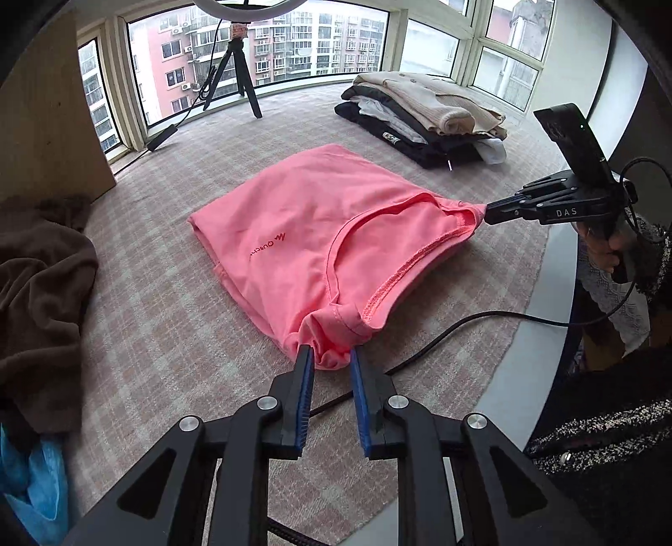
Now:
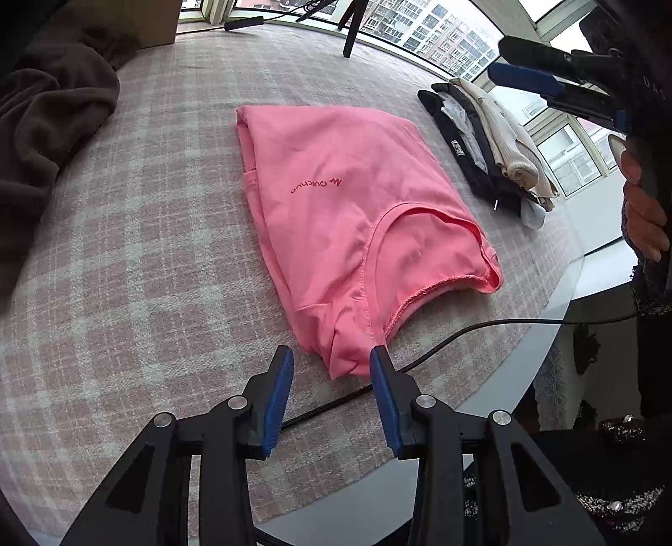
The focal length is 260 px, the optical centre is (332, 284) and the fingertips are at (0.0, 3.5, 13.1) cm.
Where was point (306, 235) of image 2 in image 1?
[268, 288]
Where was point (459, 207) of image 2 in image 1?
[407, 191]
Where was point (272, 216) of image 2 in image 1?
[245, 290]
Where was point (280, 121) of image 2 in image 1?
[221, 213]
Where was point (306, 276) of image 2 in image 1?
[281, 319]
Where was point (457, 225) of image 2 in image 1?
[411, 207]
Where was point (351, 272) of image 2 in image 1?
[318, 300]
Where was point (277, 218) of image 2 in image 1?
[249, 289]
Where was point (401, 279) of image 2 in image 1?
[369, 283]
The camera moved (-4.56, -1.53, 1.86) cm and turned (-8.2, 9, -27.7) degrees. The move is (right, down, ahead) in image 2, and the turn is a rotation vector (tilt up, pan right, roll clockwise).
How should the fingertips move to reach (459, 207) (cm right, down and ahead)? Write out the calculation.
In image 1: (407, 191)
Lens distortion: too large to triangulate
Depth ≈ 24.7 cm
Right of the camera ≈ 13.6 cm
Down from the camera ≈ -8.3 cm
Offset = (right, down, depth) − fingertips = (13.6, -8.3, 24.7) − (0.0, 3.5, 13.1) = (13.6, -11.8, 11.6) cm
Would the fingertips close on that exact spot? no
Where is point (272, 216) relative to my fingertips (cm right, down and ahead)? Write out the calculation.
In image 1: (245, 290)
Lens distortion: small
With the camera's turn undone = (245, 290) rotated by (8.2, -9, 27.7) degrees = (213, 198)
Parallax in x = 213 − 272 = -59 px
Pixels from centre = 213 − 332 = -119 px
Depth = (focal length × move right − pixels from centre × move ahead) ÷ parallax = (260 × (-4.56) − (-119) × 1.86) ÷ (-59) = (-1185.6 − (-221.34)) ÷ (-59) = -964.26 ÷ (-59) = 16.3 cm
Right of the camera ≈ -4.0 cm
Down from the camera ≈ -4.5 cm
Offset = (right, down, depth) − fingertips = (-4.0, -4.5, 16.3) − (0.0, 3.5, 13.1) = (-4.0, -8.0, 3.2) cm
Would the fingertips close on that exact spot? no
